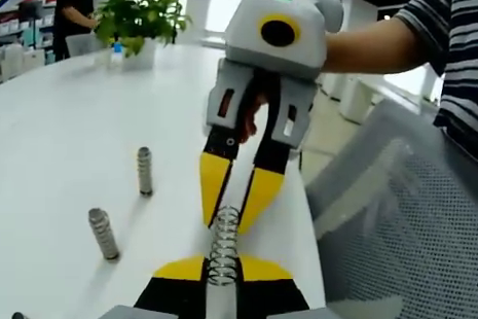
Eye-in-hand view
Q: Estimate the spring at (223, 259)'s real width, not how big it looks in the image.
1. 3.3cm 2. 1.5cm
A: 2.
Q: how far between the green plant at (132, 19) and the spring at (223, 259)
1. 84.1cm 2. 22.1cm 3. 43.1cm
A: 1.
Q: Which of these is closer to the viewer: the green plant at (132, 19) or the spring at (223, 259)?
1. the green plant 2. the spring
A: 2.
